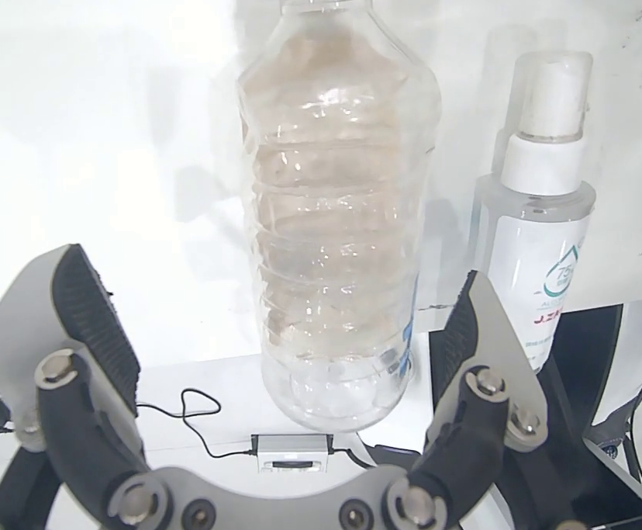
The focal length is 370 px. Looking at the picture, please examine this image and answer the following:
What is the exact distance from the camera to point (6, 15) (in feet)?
0.375

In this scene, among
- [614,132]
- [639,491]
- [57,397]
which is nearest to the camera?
[57,397]

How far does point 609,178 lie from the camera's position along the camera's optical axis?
0.176 meters

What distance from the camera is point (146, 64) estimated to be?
0.130 meters

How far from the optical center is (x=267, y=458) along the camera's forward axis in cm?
125.2

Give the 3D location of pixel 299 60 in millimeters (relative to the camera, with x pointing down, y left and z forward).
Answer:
(-57, 6, 101)

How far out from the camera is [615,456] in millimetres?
778

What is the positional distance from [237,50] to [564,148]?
4.79 inches

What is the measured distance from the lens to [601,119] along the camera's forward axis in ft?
0.525

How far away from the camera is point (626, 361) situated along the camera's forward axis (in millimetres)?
659

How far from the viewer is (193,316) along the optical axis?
19.9 cm

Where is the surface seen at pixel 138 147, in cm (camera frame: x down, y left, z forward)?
(-4.9, 7.6, 14.7)

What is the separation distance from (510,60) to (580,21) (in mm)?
28

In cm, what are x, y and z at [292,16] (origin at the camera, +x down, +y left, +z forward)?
(-6.7, 0.7, 9.7)

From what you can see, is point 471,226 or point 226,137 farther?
point 471,226

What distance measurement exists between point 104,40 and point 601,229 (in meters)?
0.237

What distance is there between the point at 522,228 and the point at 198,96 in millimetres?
134

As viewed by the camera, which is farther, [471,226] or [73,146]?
[471,226]

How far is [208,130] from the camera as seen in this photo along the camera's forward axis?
14.6 centimetres

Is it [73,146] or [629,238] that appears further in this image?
[629,238]

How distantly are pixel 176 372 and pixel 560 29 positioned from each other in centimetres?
113.2

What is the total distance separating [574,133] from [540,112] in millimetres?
14

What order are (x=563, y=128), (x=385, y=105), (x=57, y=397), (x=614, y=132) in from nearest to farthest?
(x=57, y=397) → (x=385, y=105) → (x=563, y=128) → (x=614, y=132)
